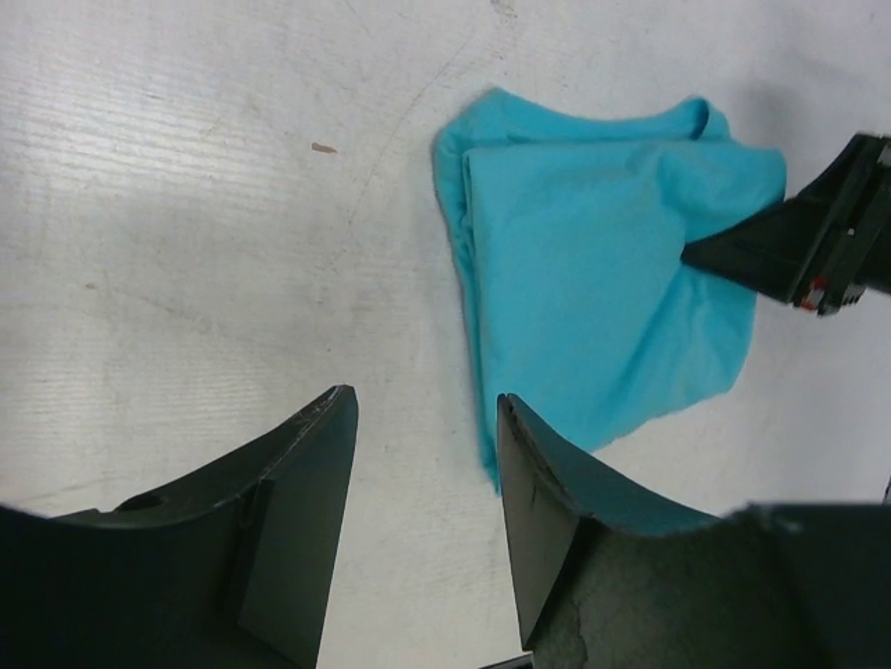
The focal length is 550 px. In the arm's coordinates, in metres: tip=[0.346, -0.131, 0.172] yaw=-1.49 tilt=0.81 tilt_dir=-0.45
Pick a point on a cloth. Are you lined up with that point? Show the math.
Cloth: pixel (574, 215)
Where the gripper would land if it went straight down: (297, 317)
Gap right in the image: about 0.162 m
Gap up in the image: about 0.053 m
Image right, in the arm's axes = (cos(yaw), sin(yaw)) = (cos(-1.49), sin(-1.49)) = (0.081, -0.997)
Image up, in the arm's axes = (-sin(yaw), cos(yaw)) = (0.997, 0.081)
Move = gap right * image right + gap up * image up = 0.162 * (0.081, -0.997) + 0.053 * (0.997, 0.081) = (0.066, -0.157) m
Target = tip + move = (0.346, -0.131) + (0.066, -0.157) = (0.412, -0.288) m
Length of the move = sqrt(0.066^2 + (-0.157)^2) = 0.170 m
Lined up (within 0.02 m)? 0.170 >= 0.02, so no
